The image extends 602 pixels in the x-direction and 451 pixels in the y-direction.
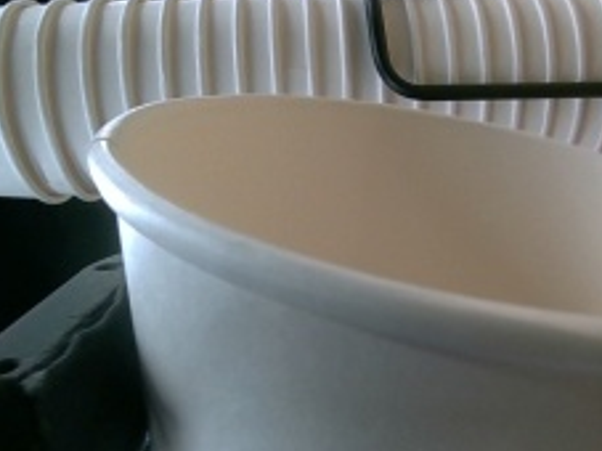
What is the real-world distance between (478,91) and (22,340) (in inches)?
7.48

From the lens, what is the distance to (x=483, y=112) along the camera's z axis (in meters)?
0.23

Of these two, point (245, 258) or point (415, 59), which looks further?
point (415, 59)

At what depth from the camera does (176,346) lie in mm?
61

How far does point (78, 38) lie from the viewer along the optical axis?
237 mm

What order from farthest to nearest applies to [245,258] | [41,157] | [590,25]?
[41,157] → [590,25] → [245,258]

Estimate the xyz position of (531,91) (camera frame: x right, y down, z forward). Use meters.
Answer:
(0.091, -0.053, 0.218)

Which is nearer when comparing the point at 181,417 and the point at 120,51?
the point at 181,417

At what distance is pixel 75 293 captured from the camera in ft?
0.26

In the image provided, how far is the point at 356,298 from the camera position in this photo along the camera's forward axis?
1.77 inches

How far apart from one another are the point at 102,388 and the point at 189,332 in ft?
0.07

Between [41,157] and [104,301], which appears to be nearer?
[104,301]

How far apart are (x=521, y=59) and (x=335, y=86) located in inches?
2.98

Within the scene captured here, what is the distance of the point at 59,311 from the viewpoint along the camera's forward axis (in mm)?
76

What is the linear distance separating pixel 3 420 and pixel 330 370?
0.04m

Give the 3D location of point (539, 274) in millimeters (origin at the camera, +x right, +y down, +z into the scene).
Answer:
(45, 9, 103)

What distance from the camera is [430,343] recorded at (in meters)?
0.04

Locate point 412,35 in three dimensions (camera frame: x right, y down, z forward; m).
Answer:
(0.045, -0.076, 0.229)

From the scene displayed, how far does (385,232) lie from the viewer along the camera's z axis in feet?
0.35

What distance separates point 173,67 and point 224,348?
0.641ft

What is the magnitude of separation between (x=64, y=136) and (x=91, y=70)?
0.03 metres

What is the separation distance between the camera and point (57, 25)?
242 mm

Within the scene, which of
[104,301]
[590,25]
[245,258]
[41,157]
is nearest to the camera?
[245,258]
